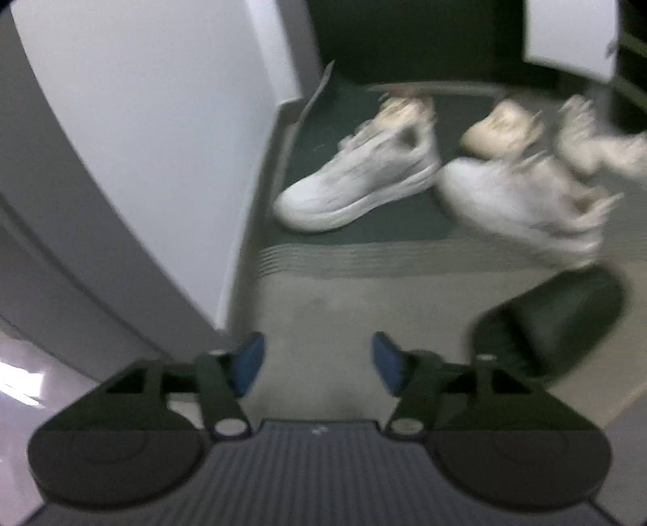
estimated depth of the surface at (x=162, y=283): 23 centimeters
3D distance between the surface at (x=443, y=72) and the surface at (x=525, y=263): 74 centimeters
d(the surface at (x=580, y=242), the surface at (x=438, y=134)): 41 centimeters
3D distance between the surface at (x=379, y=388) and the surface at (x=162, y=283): 25 centimeters
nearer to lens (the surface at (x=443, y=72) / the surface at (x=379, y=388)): the surface at (x=379, y=388)
